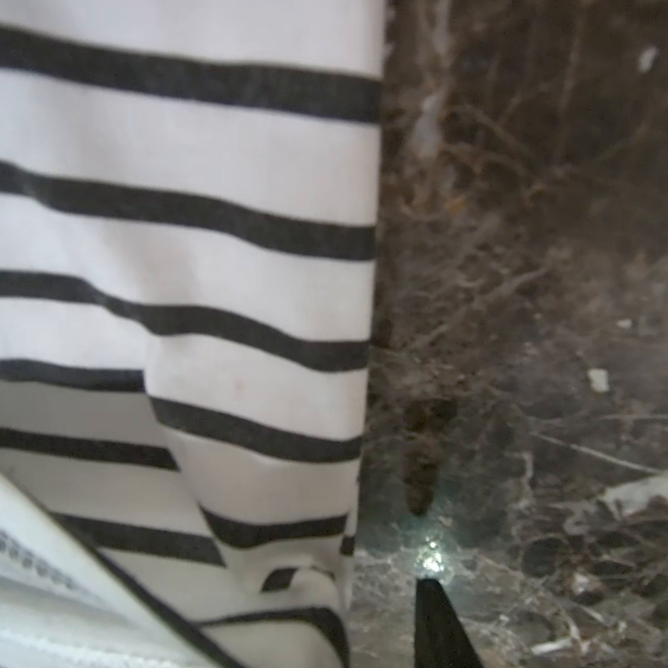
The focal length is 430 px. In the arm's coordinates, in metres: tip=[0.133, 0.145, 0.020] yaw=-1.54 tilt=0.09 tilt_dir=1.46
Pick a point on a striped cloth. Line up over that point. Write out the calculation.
Striped cloth: pixel (72, 177)
Going straight down, the gripper lands at: (375, 549)
Offset right in the image ~ -0.049 m
Offset up in the image ~ 0.082 m
Image right, in the arm's axes = (cos(yaw), sin(yaw)) = (cos(-1.54), sin(-1.54)) = (0.031, -1.000)
Image up, in the arm's axes = (-sin(yaw), cos(yaw)) = (1.000, 0.031)
Move = offset right * image right + offset up * image up = -0.049 * (0.031, -1.000) + 0.082 * (1.000, 0.031) = (0.080, 0.052) m
Goal = tip + move = (0.133, 0.145) + (0.080, 0.052) = (0.213, 0.197) m
Length of the move = sqrt(0.080**2 + 0.052**2) = 0.095 m
Lined up before moving (within 0.02 m)? 0.095 >= 0.02, so no
